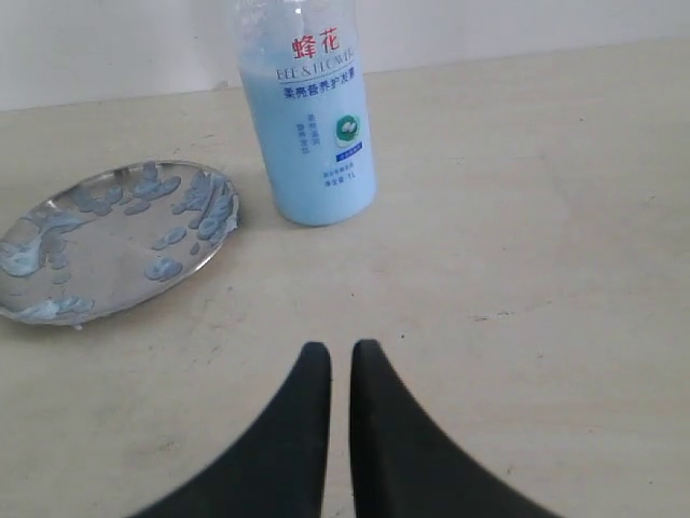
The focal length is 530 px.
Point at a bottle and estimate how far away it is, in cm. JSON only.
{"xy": [298, 51], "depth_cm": 33.7}
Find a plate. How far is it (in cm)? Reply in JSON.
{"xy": [127, 232], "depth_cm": 45.7}
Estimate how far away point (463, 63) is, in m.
0.640
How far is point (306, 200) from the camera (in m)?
0.411
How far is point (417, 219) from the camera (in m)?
0.420
